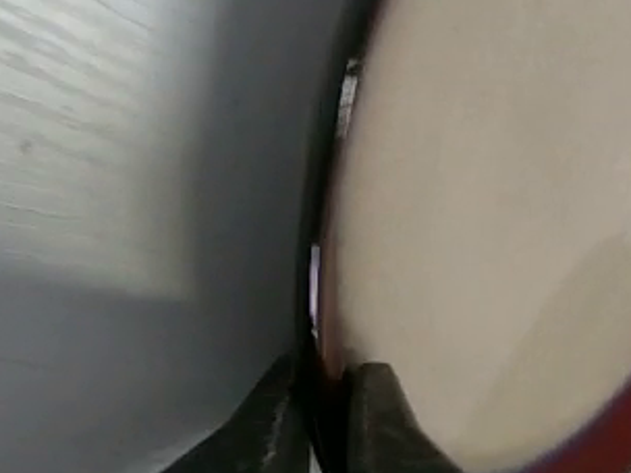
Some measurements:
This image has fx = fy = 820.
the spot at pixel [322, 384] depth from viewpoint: 12.6 centimetres
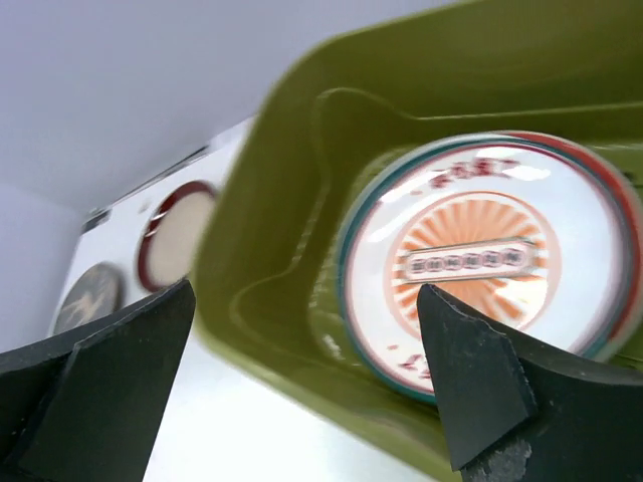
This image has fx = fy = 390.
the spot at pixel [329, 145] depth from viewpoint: 40.1 centimetres
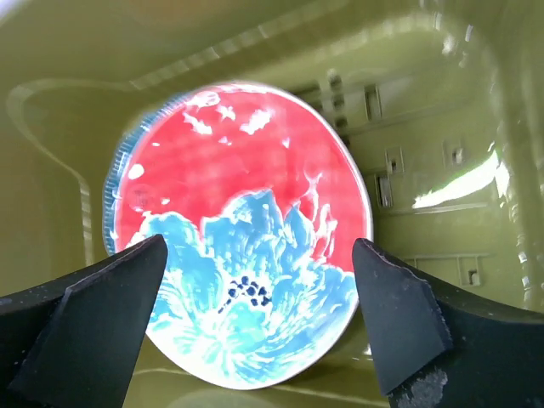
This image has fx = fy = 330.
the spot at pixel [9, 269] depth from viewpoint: 26.7 centimetres
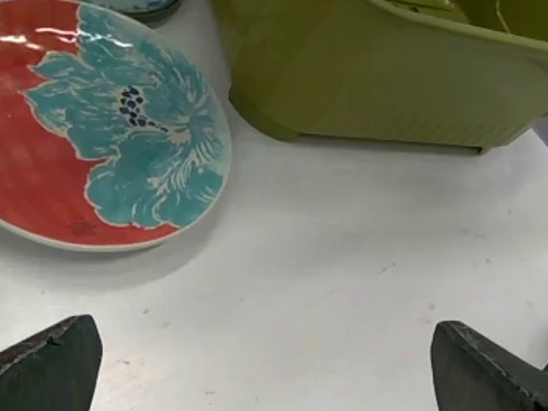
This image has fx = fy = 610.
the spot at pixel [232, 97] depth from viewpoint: 53.6 centimetres
